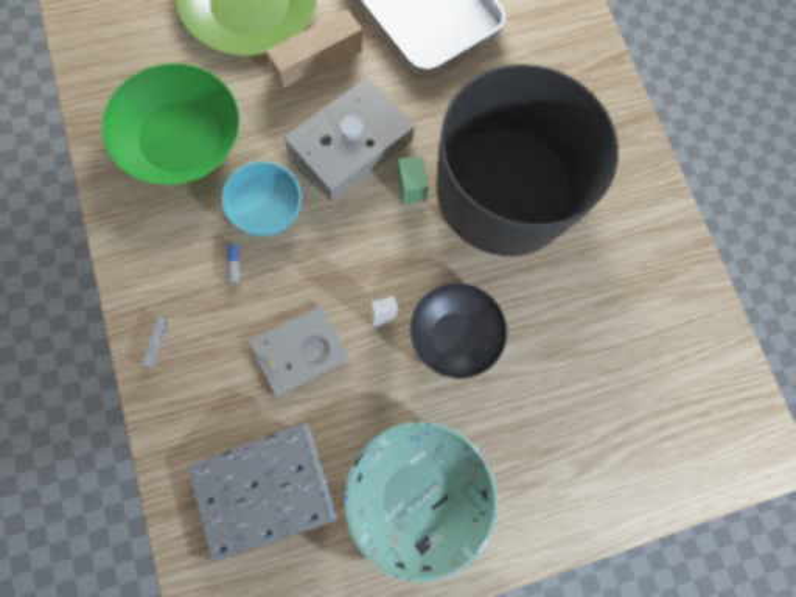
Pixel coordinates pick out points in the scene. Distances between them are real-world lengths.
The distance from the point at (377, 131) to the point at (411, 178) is 82 mm.
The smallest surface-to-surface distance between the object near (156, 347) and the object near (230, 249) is 87 mm.
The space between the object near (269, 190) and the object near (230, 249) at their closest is 19 mm.
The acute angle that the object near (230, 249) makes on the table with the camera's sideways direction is 86°.
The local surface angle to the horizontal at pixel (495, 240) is 85°.
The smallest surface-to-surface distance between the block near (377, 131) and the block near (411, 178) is 23 mm.
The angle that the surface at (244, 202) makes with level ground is 0°.
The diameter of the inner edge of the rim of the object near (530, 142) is 206 mm.
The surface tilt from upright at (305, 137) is 90°.
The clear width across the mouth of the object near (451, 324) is 119 mm.
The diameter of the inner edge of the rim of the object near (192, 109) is 173 mm.
